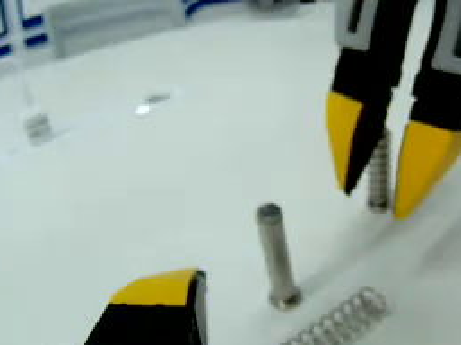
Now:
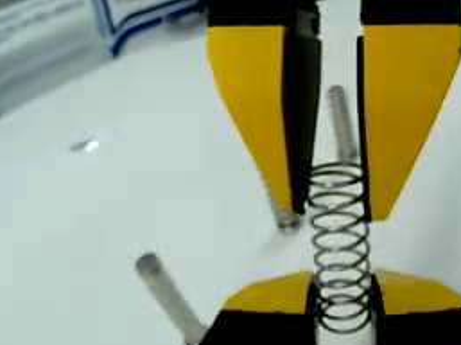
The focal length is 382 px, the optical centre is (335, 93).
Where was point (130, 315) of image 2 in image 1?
[207, 264]
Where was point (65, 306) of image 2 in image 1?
[134, 246]
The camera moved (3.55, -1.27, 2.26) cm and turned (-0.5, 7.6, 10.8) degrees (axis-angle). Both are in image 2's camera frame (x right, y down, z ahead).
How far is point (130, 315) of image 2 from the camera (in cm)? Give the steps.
In image 1: (207, 264)
Lens distortion: too large to triangulate
Estimated depth: about 16.5 cm
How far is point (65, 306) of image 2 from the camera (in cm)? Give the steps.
In image 1: (134, 246)
Lens distortion: too large to triangulate
Estimated depth: about 16.7 cm
